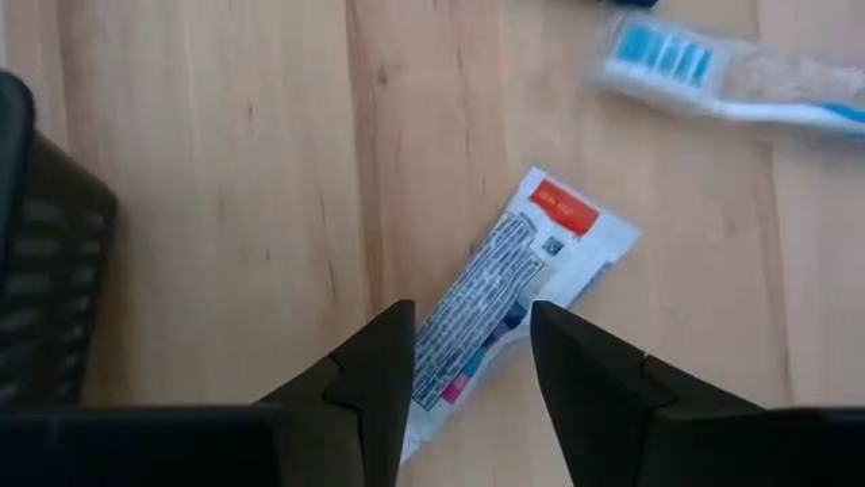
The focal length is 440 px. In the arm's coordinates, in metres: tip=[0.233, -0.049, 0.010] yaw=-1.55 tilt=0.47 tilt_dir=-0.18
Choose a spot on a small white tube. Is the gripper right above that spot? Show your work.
Small white tube: pixel (507, 291)
Going straight down, the gripper lands at: (466, 320)
Gap right in the picture ≈ 0.012 m
Gap up in the picture ≈ 0.009 m
Picture right, in the arm's axes = (cos(yaw), sin(yaw)) = (cos(-1.55), sin(-1.55)) = (0.021, -1.000)
Picture up, in the arm's axes = (-sin(yaw), cos(yaw)) = (1.000, 0.021)
Move = gap right × picture right + gap up × picture up = 0.012 × (0.021, -1.000) + 0.009 × (1.000, 0.021) = (0.009, -0.012) m
New position = tip + move = (0.233, -0.049) + (0.009, -0.012) = (0.242, -0.061) m
Distance to move = √(0.009² + (-0.012)²) = 0.015 m
Lined up (within 0.02 m)? 0.015 < 0.02, so yes
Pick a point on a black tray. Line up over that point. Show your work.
Black tray: pixel (47, 284)
Going straight down, the gripper lands at: (466, 320)
Gap right in the picture ≈ -0.091 m
Gap up in the picture ≈ 0.010 m
Picture right, in the arm's axes = (cos(yaw), sin(yaw)) = (cos(-1.55), sin(-1.55)) = (0.021, -1.000)
Picture up, in the arm's axes = (-sin(yaw), cos(yaw)) = (1.000, 0.021)
Move = gap right × picture right + gap up × picture up = -0.091 × (0.021, -1.000) + 0.010 × (1.000, 0.021) = (0.008, 0.091) m
New position = tip + move = (0.233, -0.049) + (0.008, 0.091) = (0.241, 0.042) m
Distance to move = √(0.008² + 0.091²) = 0.091 m
Lined up before moving (within 0.02 m)? 0.091 ≥ 0.02, so no
